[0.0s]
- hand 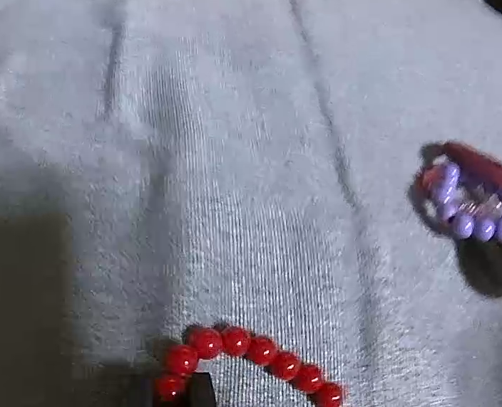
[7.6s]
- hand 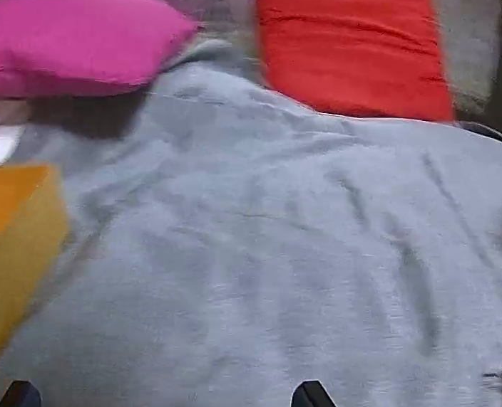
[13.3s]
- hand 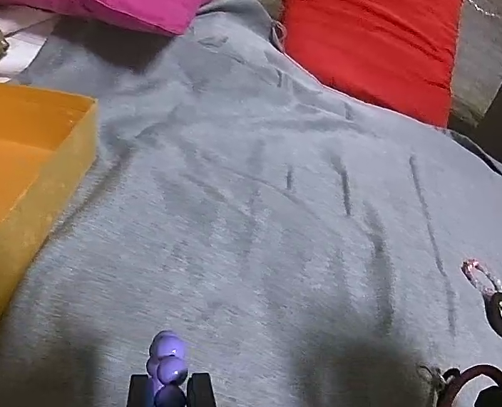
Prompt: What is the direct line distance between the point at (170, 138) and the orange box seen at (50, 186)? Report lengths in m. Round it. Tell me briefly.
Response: Roughly 0.18 meters in a straight line.

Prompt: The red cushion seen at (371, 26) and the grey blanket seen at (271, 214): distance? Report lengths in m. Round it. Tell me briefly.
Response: Approximately 0.64 meters.

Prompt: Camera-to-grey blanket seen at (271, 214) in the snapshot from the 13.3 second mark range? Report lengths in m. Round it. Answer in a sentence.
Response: It's roughly 0.39 meters from the lens.

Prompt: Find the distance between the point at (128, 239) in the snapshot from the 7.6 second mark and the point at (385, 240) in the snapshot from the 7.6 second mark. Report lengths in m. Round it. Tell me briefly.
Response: approx 0.20 meters

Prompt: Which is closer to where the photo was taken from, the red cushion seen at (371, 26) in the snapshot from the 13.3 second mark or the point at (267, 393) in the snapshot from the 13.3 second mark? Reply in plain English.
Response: The point at (267, 393) in the snapshot from the 13.3 second mark, it seems.

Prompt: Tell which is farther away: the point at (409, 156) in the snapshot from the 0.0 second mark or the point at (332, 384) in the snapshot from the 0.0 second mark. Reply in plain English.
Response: Probably the point at (409, 156) in the snapshot from the 0.0 second mark.

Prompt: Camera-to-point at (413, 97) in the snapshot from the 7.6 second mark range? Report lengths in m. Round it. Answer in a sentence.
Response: Its depth is about 0.80 meters.

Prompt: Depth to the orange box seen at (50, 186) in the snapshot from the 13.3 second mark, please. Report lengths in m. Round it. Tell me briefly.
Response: About 0.27 meters from the camera.

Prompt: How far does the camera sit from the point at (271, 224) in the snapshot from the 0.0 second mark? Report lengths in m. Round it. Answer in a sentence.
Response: Its depth is about 0.16 meters.

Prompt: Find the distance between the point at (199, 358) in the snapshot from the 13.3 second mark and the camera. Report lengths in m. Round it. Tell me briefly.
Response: Around 0.25 meters.

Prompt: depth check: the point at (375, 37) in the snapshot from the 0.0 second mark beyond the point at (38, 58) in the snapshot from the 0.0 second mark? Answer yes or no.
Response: Yes

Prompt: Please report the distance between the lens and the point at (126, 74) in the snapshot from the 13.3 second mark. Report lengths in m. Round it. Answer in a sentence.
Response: It's 0.52 meters away.

